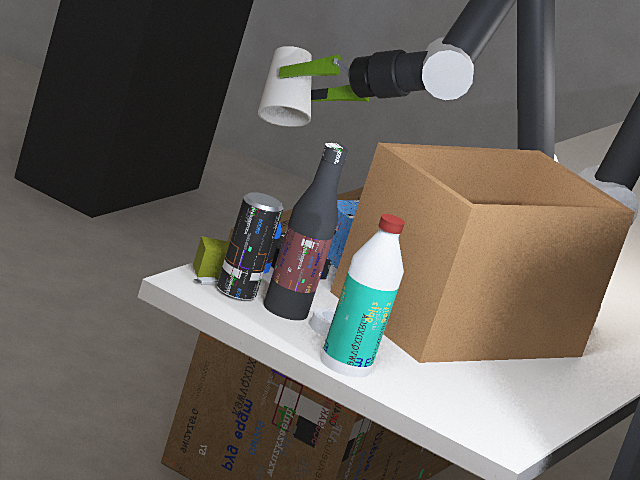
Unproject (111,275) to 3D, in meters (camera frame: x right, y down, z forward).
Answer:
(-0.476, 0.081, 4.944)

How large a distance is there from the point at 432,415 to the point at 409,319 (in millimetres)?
193

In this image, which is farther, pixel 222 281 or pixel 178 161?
pixel 178 161

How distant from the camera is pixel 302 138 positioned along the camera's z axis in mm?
5959

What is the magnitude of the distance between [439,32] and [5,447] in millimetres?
2156

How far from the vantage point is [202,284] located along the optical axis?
9.193ft

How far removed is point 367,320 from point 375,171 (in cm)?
27.7

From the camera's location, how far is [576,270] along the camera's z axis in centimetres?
287.5

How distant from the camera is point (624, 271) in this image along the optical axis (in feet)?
11.03

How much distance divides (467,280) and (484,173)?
0.844ft

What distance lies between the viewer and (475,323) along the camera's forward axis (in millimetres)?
2804

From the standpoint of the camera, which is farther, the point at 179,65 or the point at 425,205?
the point at 179,65

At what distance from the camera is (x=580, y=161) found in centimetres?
386.6

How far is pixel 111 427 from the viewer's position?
4234mm

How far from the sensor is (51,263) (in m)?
4.91

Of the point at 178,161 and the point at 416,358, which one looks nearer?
the point at 416,358

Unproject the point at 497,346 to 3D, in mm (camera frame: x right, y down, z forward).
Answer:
(234, 140, 2851)

